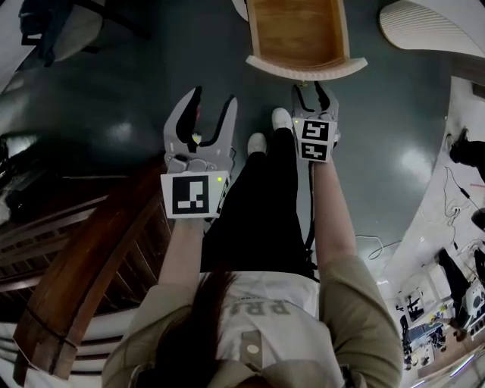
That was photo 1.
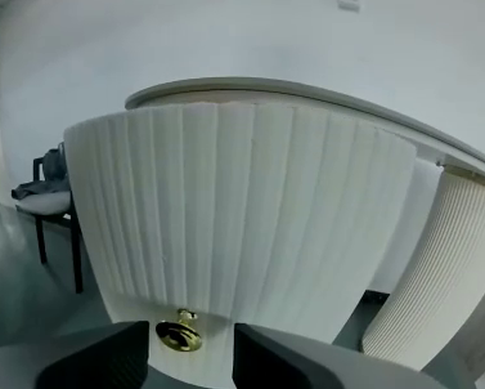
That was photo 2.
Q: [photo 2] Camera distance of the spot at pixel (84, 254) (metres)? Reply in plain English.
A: Its depth is about 0.895 metres.
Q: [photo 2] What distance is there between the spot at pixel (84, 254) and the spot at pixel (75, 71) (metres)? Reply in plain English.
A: Around 1.179 metres, point to point.
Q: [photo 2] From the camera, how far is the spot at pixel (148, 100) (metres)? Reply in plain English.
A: Close to 0.250 metres.
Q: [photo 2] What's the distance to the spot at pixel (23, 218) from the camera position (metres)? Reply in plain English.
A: It's roughly 1.109 metres from the lens.
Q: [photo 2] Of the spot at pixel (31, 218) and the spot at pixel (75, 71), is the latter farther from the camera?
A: nope
